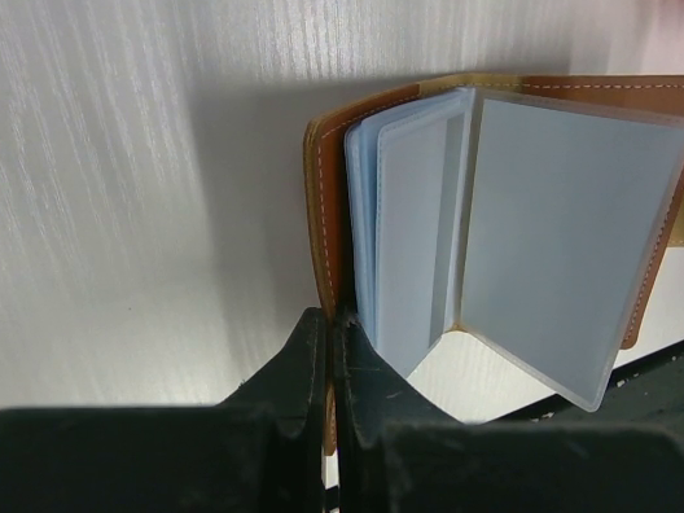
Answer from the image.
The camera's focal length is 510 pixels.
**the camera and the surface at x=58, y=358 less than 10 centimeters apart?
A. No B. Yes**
A. No

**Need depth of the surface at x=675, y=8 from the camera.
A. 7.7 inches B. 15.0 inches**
A. 7.7 inches

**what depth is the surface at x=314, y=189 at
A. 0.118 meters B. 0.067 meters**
A. 0.118 meters

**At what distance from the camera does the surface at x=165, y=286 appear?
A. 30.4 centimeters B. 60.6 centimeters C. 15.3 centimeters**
C. 15.3 centimeters

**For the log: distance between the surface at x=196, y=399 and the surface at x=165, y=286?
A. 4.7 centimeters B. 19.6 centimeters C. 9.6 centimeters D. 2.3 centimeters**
A. 4.7 centimeters

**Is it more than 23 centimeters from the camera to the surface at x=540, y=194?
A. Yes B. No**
B. No

